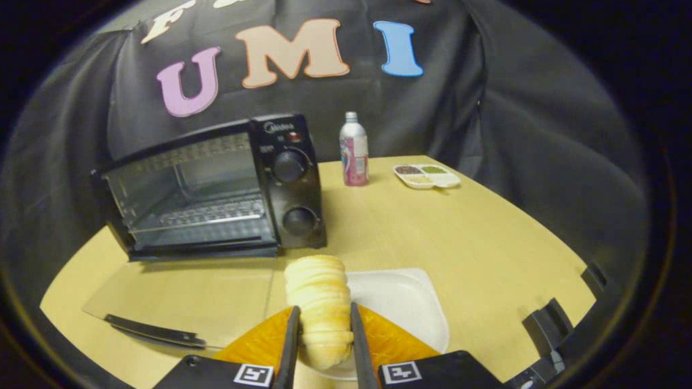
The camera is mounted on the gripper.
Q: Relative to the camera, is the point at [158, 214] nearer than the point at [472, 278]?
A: no
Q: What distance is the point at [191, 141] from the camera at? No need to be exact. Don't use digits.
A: twenty-one centimetres
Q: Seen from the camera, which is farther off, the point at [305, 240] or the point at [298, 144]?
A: the point at [305, 240]
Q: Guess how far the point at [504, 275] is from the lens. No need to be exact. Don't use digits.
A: twenty-two centimetres
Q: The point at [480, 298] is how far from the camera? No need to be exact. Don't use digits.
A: nineteen centimetres
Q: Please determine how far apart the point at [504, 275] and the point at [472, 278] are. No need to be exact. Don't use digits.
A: five centimetres
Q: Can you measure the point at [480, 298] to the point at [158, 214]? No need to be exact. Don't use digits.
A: fifty-four centimetres
